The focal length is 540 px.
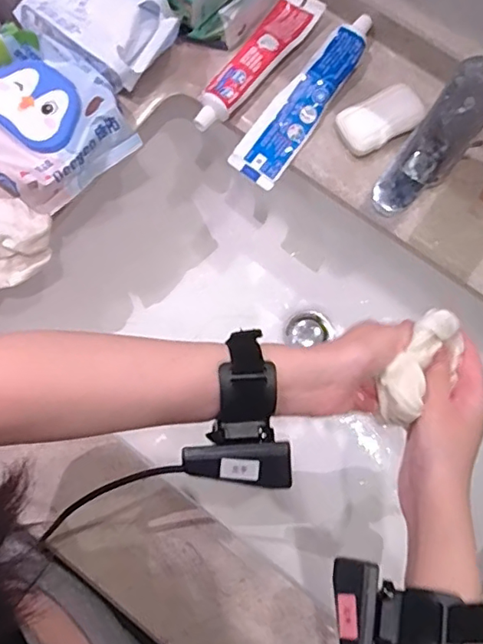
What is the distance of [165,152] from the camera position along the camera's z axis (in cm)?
62.6

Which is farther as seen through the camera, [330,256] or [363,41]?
[330,256]

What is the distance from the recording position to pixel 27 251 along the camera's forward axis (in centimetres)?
50.2

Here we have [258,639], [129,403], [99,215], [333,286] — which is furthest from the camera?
[333,286]

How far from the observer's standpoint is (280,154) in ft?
1.775

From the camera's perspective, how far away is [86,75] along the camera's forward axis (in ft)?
1.726

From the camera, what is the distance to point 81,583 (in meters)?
0.462

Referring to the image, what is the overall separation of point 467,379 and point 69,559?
0.351 meters

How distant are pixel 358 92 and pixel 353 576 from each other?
457 millimetres

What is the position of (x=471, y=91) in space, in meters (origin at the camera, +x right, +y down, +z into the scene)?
(0.169, -0.169, 0.403)

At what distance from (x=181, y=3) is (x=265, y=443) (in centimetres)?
43.5

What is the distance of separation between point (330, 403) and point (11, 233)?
1.080 feet

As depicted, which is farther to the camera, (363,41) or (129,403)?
(363,41)

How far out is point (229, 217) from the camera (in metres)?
0.694

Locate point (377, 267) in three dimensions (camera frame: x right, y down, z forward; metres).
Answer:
(0.170, -0.068, 0.682)

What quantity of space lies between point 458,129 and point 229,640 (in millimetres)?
436

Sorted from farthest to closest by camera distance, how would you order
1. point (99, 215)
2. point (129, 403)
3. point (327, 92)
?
1. point (99, 215)
2. point (327, 92)
3. point (129, 403)

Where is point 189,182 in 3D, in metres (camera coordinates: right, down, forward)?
(-0.063, -0.169, 0.663)

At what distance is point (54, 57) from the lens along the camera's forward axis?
53.2 cm

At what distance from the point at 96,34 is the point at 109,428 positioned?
1.276ft

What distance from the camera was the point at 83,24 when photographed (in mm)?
519

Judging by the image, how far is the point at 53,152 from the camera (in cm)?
49.7

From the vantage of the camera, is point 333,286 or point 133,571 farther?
point 333,286
